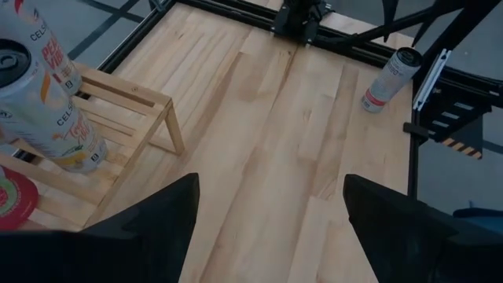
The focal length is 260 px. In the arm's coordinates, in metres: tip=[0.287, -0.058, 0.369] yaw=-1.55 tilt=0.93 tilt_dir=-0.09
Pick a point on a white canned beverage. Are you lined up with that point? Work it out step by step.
White canned beverage: pixel (41, 116)
Where the gripper would land if lowered vertically: (226, 277)
Gap right in the picture ≈ -0.181 m
Gap up in the picture ≈ 0.093 m
Picture right, in the arm's axes = (cos(yaw), sin(yaw)) = (cos(-1.55), sin(-1.55)) = (0.021, -1.000)
Picture up, in the arm's axes = (-sin(yaw), cos(yaw)) = (1.000, 0.021)
Move = gap right × picture right + gap up × picture up = -0.181 × (0.021, -1.000) + 0.093 × (1.000, 0.021) = (0.089, 0.183) m
New position = tip + move = (0.287, -0.058) + (0.089, 0.183) = (0.376, 0.125) m
Distance to move = √(0.089² + 0.183²) = 0.203 m
Lined up (within 0.02 m)? 0.203 ≥ 0.02, so no
